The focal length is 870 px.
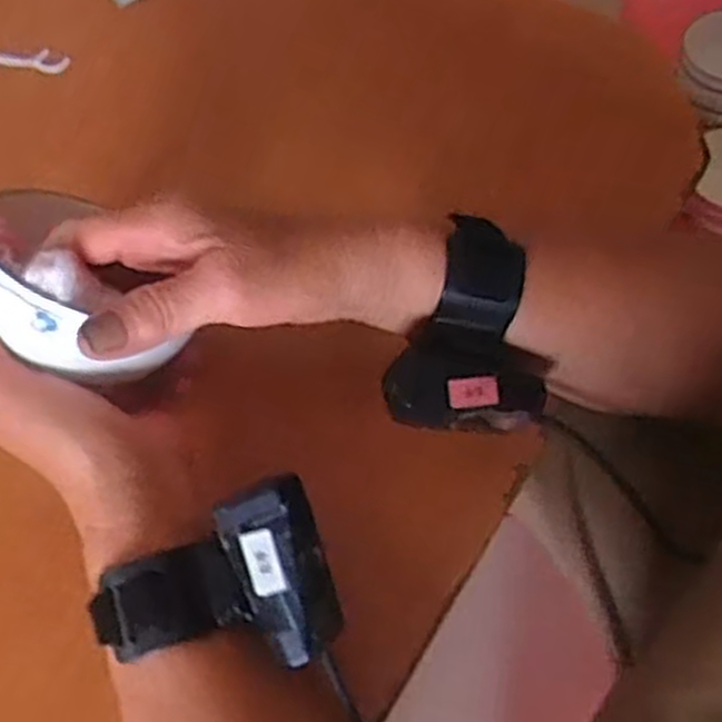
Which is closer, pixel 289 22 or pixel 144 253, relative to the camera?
pixel 144 253

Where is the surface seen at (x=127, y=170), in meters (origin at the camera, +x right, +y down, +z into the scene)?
(-0.149, -0.121, 0.549)

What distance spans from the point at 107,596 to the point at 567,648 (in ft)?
2.87

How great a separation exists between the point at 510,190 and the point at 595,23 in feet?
0.52

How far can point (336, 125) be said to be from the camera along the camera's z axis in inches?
22.04

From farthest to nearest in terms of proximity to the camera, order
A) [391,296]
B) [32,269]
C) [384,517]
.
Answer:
1. [384,517]
2. [391,296]
3. [32,269]

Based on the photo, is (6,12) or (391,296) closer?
(391,296)

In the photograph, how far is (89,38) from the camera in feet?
1.92

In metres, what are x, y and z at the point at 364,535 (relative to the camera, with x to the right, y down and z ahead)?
(0.002, 0.086, 0.438)

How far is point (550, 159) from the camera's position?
532 mm

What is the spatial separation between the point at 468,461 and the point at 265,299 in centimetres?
16.3

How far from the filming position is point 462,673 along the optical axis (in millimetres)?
1101

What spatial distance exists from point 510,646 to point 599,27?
0.79m

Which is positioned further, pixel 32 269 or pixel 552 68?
pixel 552 68

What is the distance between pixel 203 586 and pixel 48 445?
8.7 cm

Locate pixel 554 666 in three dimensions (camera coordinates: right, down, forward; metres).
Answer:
(0.237, 0.373, 1.100)

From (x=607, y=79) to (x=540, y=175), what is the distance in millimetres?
95

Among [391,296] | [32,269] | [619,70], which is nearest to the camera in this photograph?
[32,269]

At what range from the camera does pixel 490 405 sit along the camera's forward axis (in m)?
0.39

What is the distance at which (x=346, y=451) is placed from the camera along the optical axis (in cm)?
45.6

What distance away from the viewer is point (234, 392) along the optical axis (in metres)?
0.45

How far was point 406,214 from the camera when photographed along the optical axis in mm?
530

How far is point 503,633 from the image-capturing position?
111.6 cm
